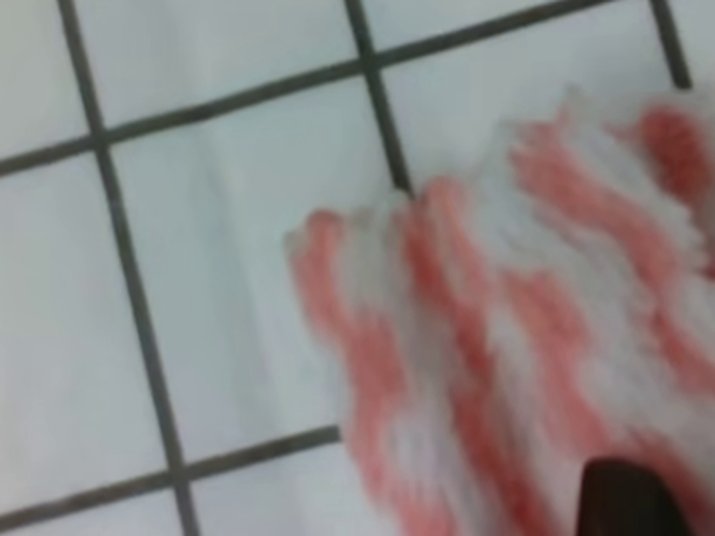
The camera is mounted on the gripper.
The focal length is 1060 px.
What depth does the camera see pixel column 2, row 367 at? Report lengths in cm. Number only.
14.2

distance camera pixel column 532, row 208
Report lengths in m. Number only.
0.138

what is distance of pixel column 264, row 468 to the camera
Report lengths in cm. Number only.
13.9

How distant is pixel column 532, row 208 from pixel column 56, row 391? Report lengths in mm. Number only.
67

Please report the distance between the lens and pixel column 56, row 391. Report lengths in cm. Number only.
14.1

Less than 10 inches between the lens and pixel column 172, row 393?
yes

